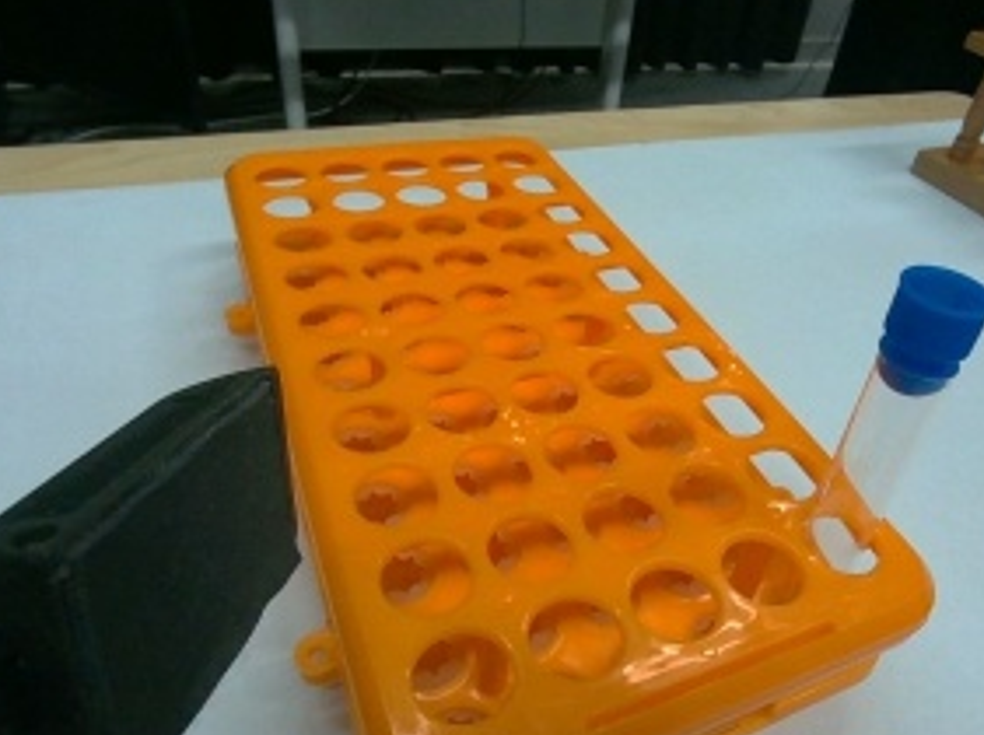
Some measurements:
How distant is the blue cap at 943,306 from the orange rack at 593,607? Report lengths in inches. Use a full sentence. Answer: A straight line from the orange rack at 593,607 to the blue cap at 943,306 would be 3.4 in long.
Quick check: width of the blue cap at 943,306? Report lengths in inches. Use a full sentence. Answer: Edge to edge, the blue cap at 943,306 spans 0.6 in.
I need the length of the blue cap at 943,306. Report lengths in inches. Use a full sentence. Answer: Taking its longest dimension, the blue cap at 943,306 measures about 0.9 in.
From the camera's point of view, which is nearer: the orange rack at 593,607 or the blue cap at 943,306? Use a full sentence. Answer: Checking the orange rack at 593,607 against the blue cap at 943,306, the one with less depth is the blue cap.
